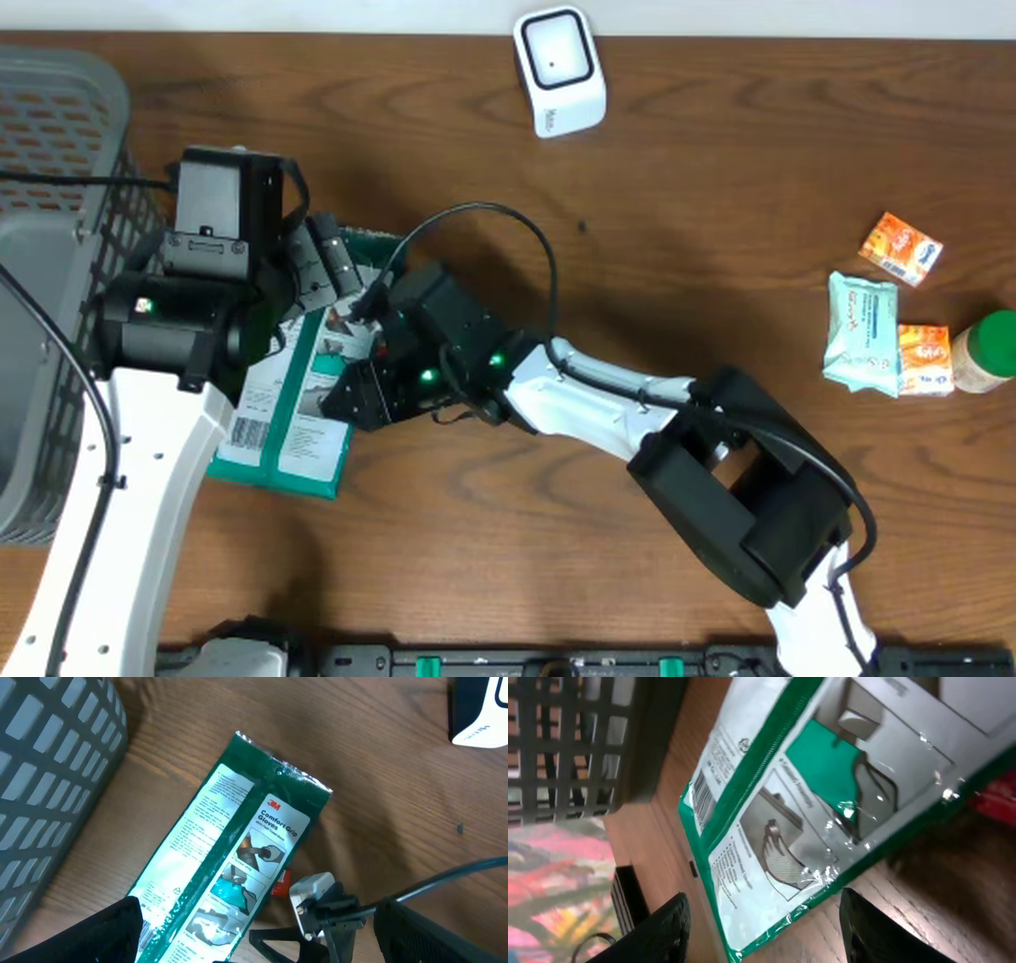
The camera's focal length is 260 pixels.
the barcode at <702, 797> distance to camera: 7 inches
the spot at pixel <803, 771> depth: 4 inches
distance from camera to the spot at pixel <630, 758>: 10 inches
dist the barcode at <702, 797> to the spot at pixel <803, 771>: 4 inches
the spot at pixel <996, 928> distance from lens: 3 inches
distance camera to the spot at pixel <598, 815>: 11 inches
shallower of the spot at pixel <557, 701> and the spot at pixel <835, 760>: The spot at pixel <835, 760>
depth at the spot at pixel <854, 760>: 4 inches
